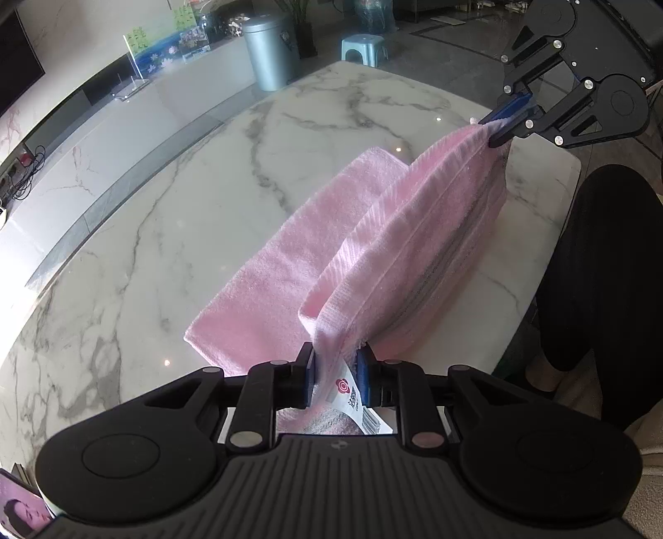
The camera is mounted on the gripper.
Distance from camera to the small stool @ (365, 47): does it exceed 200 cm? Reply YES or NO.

NO.

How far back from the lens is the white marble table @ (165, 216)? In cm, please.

41.0 cm.

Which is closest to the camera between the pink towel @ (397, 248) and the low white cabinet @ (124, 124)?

The pink towel.

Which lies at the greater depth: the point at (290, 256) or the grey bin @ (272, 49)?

The grey bin @ (272, 49).

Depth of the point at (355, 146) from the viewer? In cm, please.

43.6 cm.

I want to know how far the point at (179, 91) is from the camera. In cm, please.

112.6 cm.

